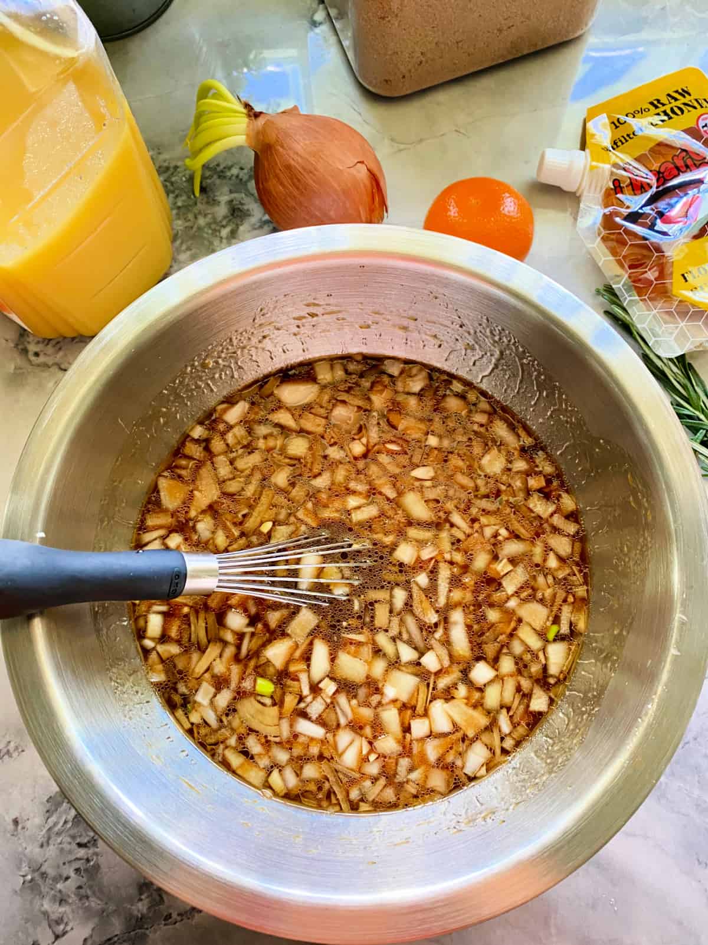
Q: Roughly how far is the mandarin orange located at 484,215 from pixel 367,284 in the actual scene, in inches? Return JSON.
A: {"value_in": 3.4}
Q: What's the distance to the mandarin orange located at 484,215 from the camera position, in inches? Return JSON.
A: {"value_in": 24.5}
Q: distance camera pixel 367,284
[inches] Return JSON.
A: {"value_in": 23.4}
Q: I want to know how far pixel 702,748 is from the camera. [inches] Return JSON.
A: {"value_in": 24.2}
